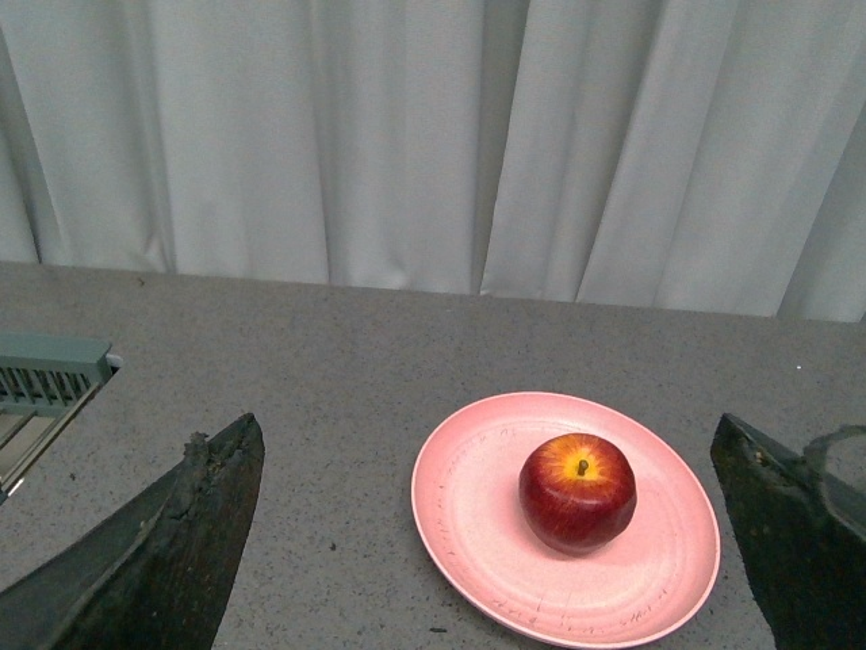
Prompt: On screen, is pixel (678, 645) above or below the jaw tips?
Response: Below.

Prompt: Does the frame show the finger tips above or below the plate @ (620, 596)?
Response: Above.

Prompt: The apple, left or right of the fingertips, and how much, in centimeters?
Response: 8.6 centimetres right.

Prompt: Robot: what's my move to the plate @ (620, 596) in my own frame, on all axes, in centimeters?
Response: 11.8 centimetres right, 27.0 centimetres down, 14.7 centimetres forward.

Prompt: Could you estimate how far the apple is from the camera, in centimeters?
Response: 35.5 centimetres.

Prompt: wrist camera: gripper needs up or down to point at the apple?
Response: Down.

